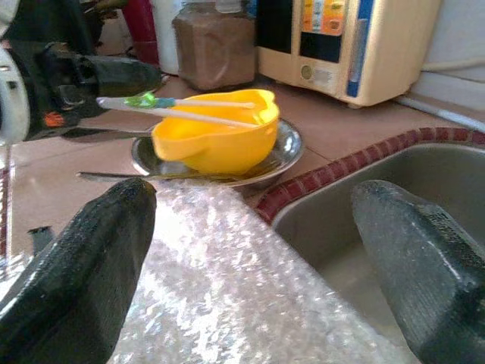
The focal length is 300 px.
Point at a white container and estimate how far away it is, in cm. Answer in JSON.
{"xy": [164, 41], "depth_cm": 57.4}
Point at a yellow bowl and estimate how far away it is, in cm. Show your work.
Position in the image: (209, 148)
Edge pixels: (152, 131), (276, 131)
Size in the image = 276 - 152 = 124 px
Real size: about 10.7 cm
Distance from the camera = focal length * real size / size in the image = 300 * 10.7 / 124 = 25.9 cm
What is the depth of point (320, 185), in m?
0.30
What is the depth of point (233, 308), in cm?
14.3
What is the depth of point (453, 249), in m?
0.06
